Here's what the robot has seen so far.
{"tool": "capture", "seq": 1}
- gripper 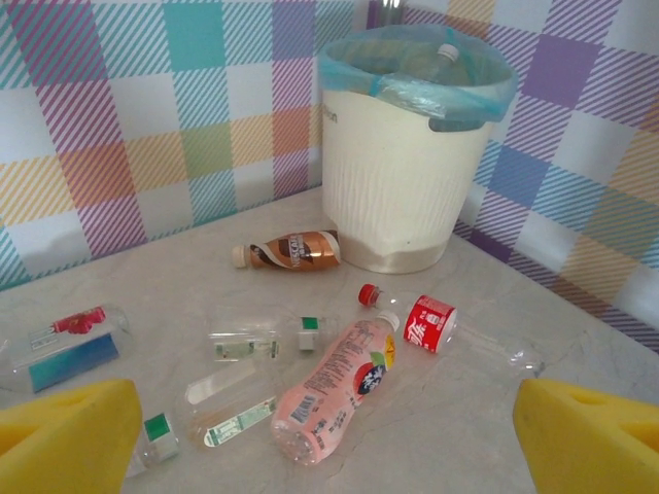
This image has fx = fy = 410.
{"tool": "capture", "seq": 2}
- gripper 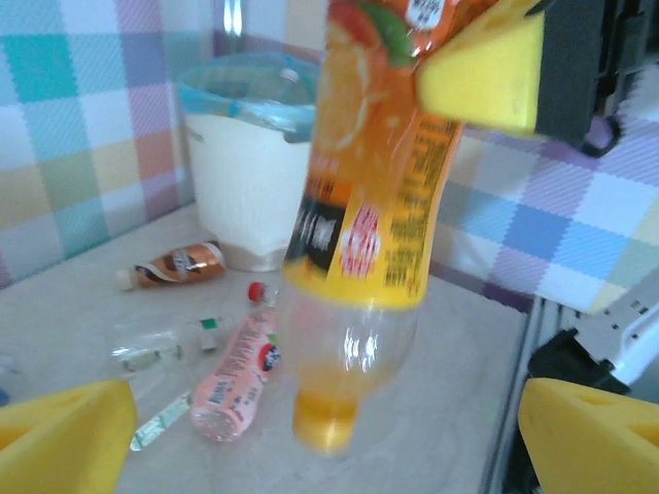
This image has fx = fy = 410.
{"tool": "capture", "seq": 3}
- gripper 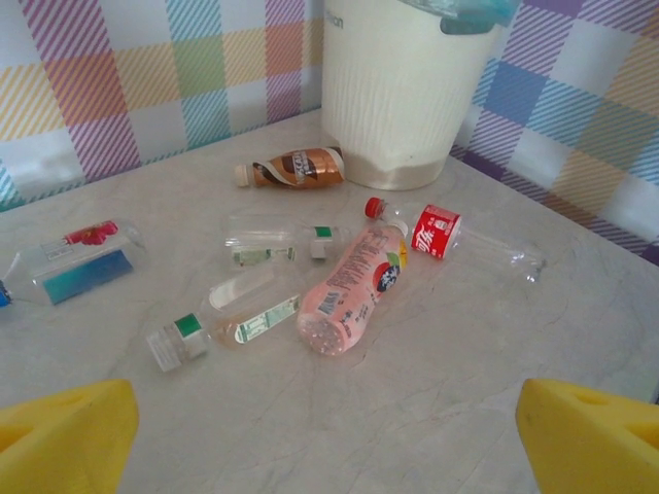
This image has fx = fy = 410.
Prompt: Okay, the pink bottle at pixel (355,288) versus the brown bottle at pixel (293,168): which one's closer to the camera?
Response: The pink bottle

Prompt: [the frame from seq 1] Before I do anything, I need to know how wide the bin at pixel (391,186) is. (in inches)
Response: 8.9 inches

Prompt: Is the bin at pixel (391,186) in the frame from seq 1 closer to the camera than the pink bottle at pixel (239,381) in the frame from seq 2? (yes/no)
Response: No

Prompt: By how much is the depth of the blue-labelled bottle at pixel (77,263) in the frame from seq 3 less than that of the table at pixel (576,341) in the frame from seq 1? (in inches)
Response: 5.1 inches

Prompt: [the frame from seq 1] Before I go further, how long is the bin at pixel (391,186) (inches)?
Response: 15.7 inches

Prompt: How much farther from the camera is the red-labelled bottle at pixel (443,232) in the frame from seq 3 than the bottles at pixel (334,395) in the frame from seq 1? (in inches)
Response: 4.7 inches

